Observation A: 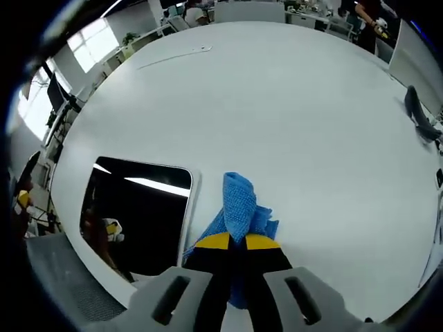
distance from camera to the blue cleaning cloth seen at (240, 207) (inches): 4
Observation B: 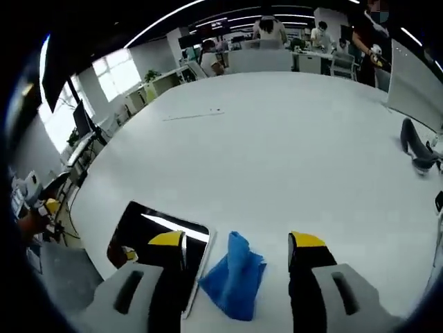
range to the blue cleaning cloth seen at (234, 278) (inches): 5
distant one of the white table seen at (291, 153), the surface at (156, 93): surface at (156, 93)
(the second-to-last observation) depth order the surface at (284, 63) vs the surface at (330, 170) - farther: surface at (284, 63)
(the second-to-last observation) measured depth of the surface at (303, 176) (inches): 5
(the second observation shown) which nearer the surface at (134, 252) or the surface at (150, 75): surface at (134, 252)
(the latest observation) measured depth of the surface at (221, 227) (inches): 8
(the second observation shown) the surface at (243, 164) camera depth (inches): 12
